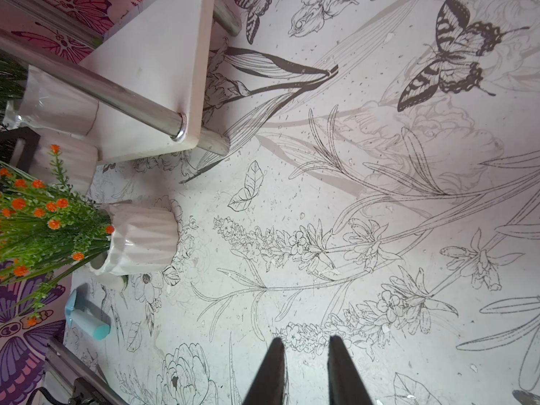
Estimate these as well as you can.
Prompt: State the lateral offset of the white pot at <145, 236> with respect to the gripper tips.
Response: 0.211 m to the left, roughly.

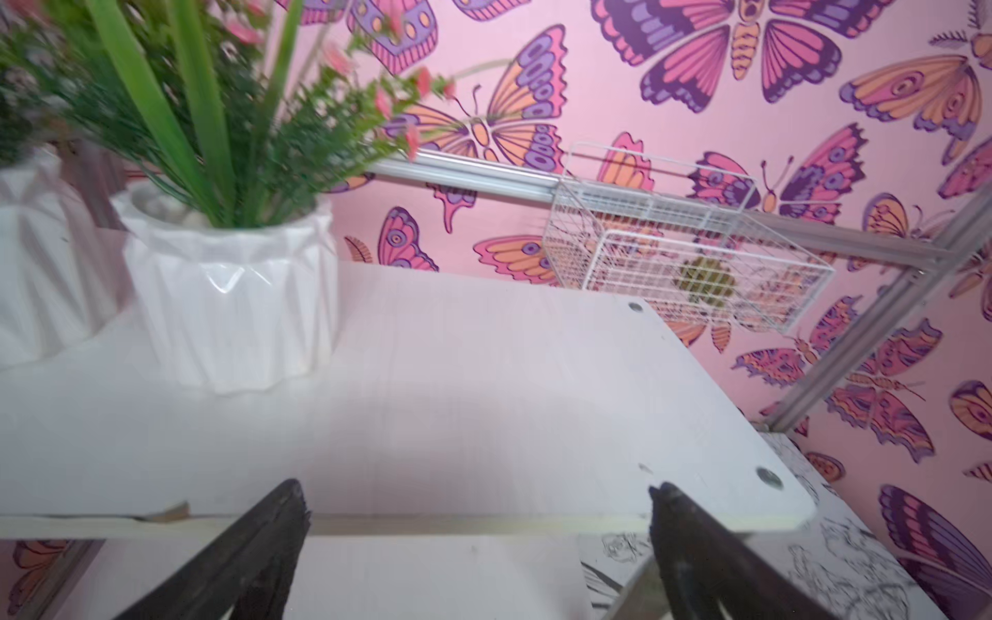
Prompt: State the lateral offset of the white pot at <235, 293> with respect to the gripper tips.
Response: 0.107 m to the left, roughly.

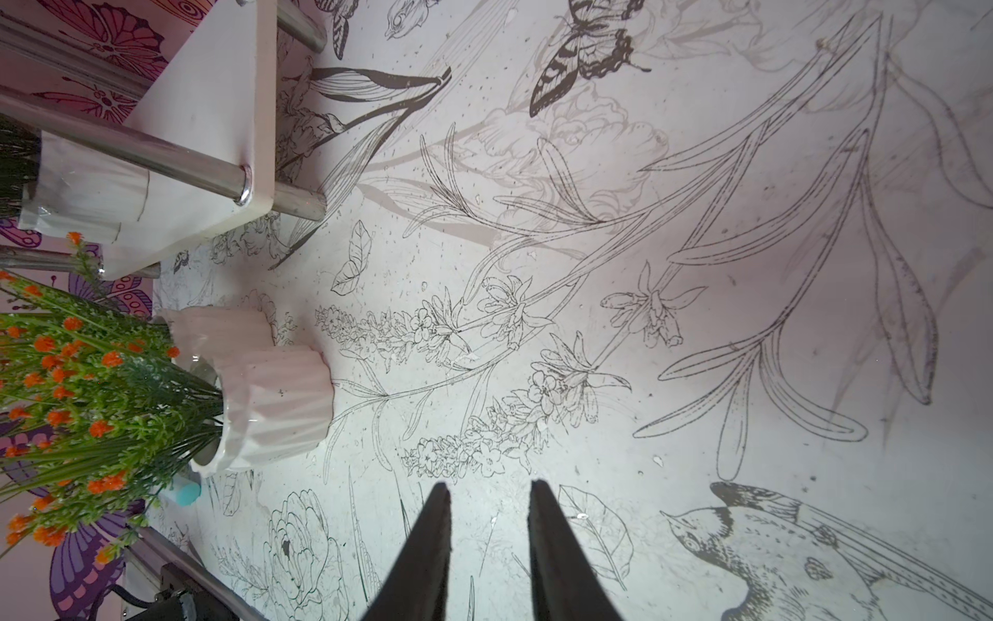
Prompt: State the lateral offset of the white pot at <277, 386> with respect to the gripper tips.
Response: 0.164 m to the left, roughly.

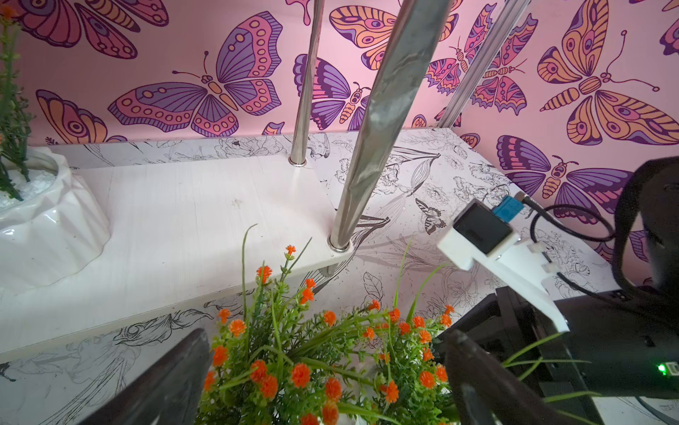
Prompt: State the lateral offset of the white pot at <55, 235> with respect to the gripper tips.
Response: 0.219 m to the left, roughly.

